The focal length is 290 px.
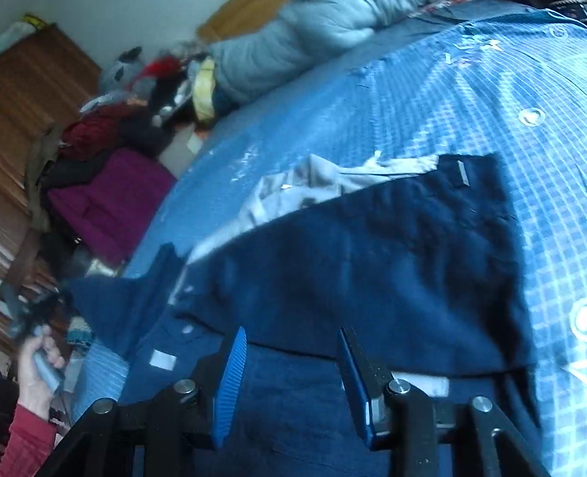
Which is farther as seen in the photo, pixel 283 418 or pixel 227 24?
pixel 227 24

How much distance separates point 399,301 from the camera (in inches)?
8.25

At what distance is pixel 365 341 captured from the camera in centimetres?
20.6

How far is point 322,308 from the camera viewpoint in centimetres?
25.2

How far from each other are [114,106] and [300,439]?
1.536m

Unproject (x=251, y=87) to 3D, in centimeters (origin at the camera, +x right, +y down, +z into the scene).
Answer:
(-16.9, -62.8, 105.7)

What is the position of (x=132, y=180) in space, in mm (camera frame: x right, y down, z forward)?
(-711, -271, 1110)

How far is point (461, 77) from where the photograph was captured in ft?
1.176

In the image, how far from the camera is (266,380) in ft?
0.772

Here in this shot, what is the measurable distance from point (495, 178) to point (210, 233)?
43.9 cm

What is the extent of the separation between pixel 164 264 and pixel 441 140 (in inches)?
19.05

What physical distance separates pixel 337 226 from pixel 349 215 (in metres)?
0.018

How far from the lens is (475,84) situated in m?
0.325

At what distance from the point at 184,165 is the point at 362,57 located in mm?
950

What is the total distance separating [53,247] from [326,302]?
1225 millimetres

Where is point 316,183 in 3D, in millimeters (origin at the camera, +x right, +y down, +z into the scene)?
(32, -77, 394)

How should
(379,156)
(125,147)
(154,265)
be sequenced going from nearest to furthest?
(379,156) → (154,265) → (125,147)

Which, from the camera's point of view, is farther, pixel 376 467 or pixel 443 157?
pixel 443 157

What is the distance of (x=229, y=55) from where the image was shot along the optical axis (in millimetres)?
1102

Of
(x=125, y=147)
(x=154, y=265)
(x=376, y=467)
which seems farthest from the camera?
(x=125, y=147)

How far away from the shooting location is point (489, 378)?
13.4 cm

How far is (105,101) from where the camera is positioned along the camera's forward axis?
1188mm
